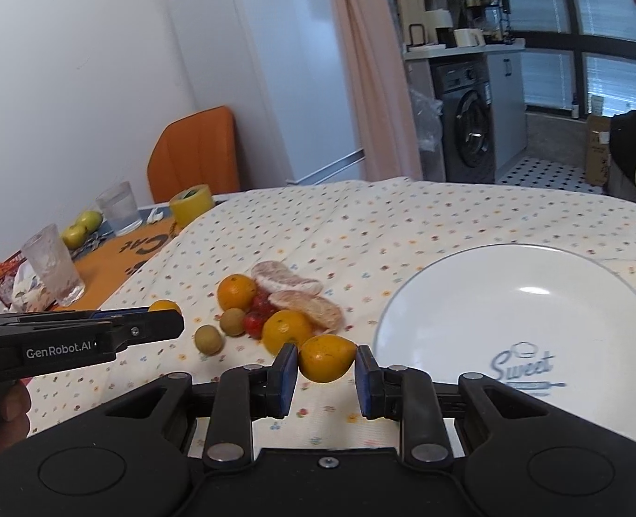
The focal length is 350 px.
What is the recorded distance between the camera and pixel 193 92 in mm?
1233

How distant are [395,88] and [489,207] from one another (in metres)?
0.922

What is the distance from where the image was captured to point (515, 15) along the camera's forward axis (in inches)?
70.37

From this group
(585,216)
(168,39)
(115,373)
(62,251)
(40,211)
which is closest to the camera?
(115,373)

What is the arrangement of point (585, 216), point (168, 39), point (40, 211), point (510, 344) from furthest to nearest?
point (168, 39), point (40, 211), point (585, 216), point (510, 344)

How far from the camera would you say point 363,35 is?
1.007 metres

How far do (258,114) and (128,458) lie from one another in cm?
108.8

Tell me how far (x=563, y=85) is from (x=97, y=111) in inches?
110.67

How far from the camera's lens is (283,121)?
38.71 inches

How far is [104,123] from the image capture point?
106.8cm

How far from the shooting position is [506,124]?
1.905m

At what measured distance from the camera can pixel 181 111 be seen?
4.110 ft

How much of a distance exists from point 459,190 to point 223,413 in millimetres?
453

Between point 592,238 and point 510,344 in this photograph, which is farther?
point 592,238

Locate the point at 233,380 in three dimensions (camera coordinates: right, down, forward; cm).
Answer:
(-2.3, 3.3, 8.8)

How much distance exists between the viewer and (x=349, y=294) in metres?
0.319

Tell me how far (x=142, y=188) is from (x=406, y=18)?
1374 mm

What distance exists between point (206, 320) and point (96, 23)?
134.6 cm

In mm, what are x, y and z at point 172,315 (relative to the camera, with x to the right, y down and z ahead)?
(-82, 31, 182)

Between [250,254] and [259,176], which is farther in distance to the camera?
[259,176]

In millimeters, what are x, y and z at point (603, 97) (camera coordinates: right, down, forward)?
(1962, -1147, 1600)

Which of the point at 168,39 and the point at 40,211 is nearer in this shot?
the point at 40,211

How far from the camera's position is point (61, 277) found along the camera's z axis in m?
0.444
